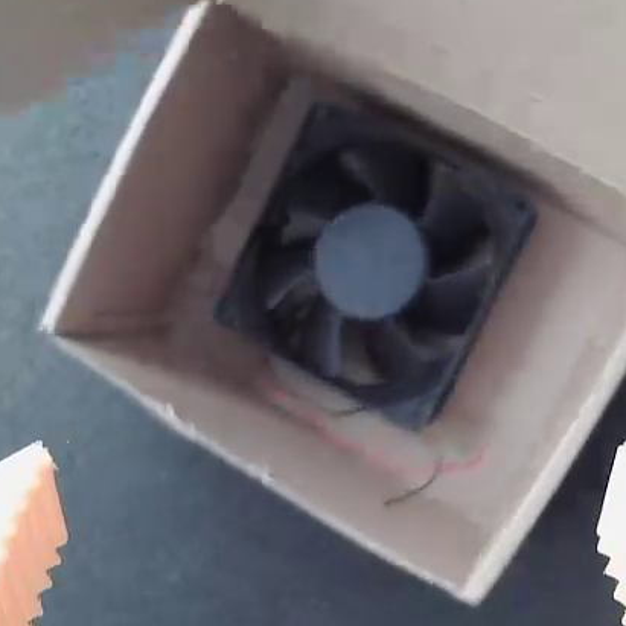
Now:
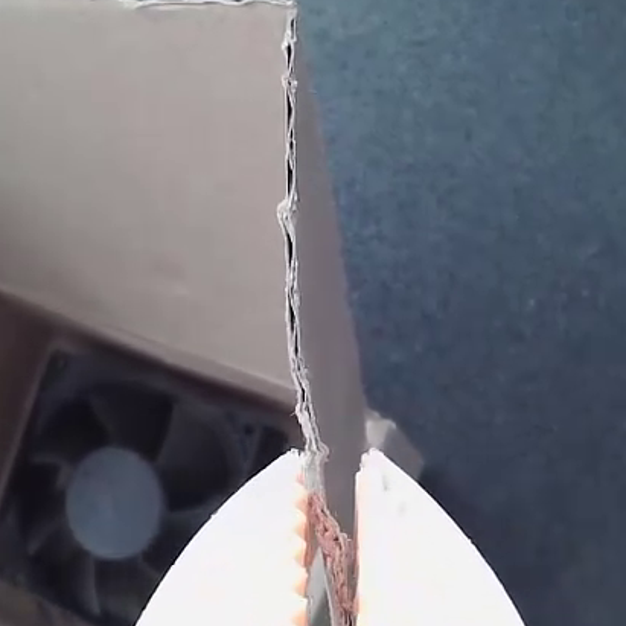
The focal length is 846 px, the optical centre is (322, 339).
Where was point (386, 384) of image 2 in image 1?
out of view
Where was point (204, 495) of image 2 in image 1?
[467, 262]
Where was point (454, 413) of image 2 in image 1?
out of view
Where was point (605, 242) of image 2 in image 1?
out of view
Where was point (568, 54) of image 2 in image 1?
out of view
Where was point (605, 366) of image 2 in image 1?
out of view
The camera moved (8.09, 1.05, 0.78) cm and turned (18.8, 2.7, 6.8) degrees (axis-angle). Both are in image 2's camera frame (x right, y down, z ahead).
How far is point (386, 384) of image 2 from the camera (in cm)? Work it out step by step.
In image 1: out of view, so can't triangulate
Estimated depth ≈ 30.9 cm
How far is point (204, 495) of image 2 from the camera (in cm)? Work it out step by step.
In image 1: (467, 262)
Lens distortion: small
Without the rotation = (467, 262) rotated by (-18.8, -2.7, -6.8) degrees = (435, 528)
Shift in x = 435 − 204 = 231 px
Pixels from centre = 435 − 322 = 113 px
Depth = (focal length × move right − pixels from centre × move ahead) / shift = (846 × 8.09 − 113 × 0.78) / 231 = (6844.14 − 88.14) / 231 = 6756 / 231 = 29.2 cm
